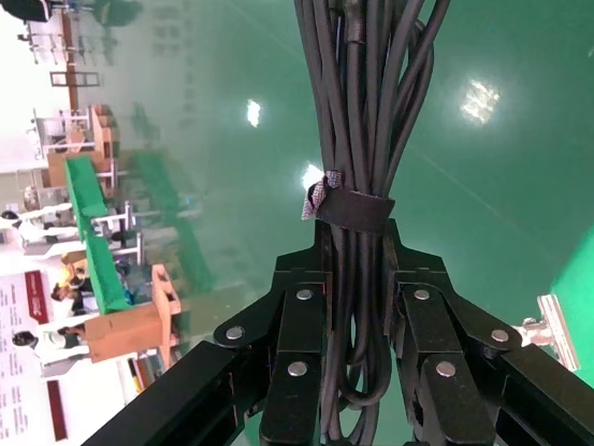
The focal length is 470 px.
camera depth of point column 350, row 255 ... 14 centimetres
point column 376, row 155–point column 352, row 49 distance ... 3 centimetres
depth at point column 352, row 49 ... 13 centimetres
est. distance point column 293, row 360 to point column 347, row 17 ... 9 centimetres
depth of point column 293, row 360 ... 10 centimetres
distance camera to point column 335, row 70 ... 13 centimetres
